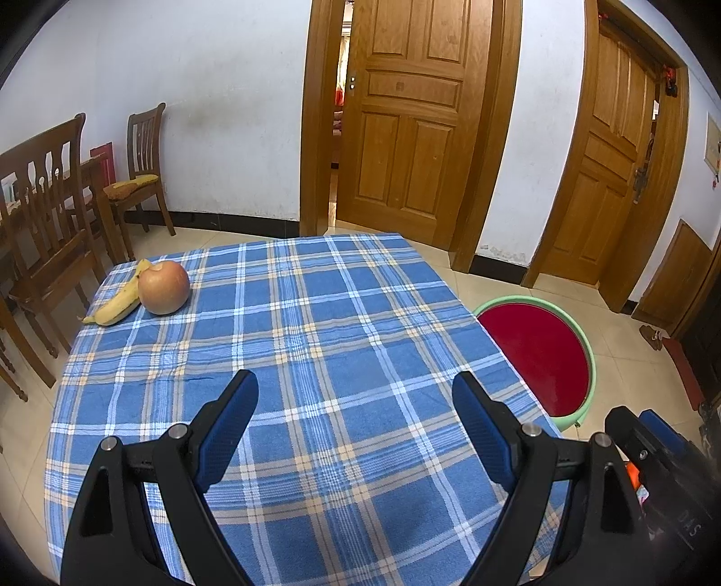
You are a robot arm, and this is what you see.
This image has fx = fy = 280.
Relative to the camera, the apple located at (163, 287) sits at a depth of 270 mm.
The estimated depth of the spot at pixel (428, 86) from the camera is 1130 mm.
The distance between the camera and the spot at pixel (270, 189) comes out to 1413 mm.
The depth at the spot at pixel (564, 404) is 342 mm.
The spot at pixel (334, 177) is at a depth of 1816 mm.
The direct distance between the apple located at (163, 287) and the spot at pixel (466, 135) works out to 1505 mm.
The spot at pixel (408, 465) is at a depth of 200 mm.
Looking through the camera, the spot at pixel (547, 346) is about 422 mm away.
